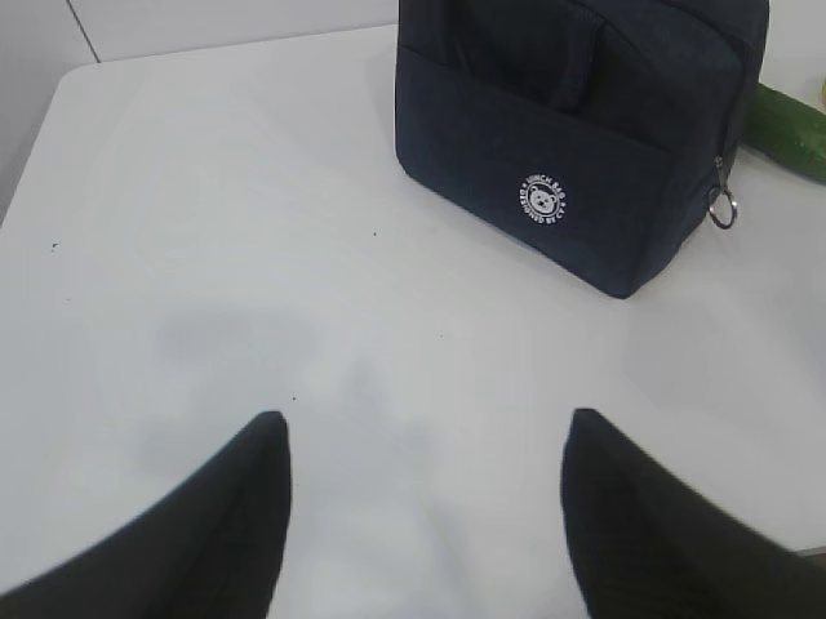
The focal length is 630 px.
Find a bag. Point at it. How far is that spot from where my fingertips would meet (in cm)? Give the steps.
Where the fingertips would meet: pixel (425, 455), depth ~ 12.0 cm
Bag: pixel (581, 129), depth ~ 36.6 cm
Ahead = object depth - fingertip depth = 36.6 - 12.0 = 24.6 cm
Right of the fingertips ~ 9.4 cm
Down from the fingertips ~ -12.3 cm
Straight-line distance = sqrt(ahead**2 + right**2 + down**2) = sqrt(24.6**2 + 9.4**2 + (-12.3)**2) = 29.1 cm
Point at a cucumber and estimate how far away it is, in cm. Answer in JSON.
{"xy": [790, 127], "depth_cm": 47.8}
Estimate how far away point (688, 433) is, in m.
0.36
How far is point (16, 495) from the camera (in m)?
0.36
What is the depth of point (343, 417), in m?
0.38
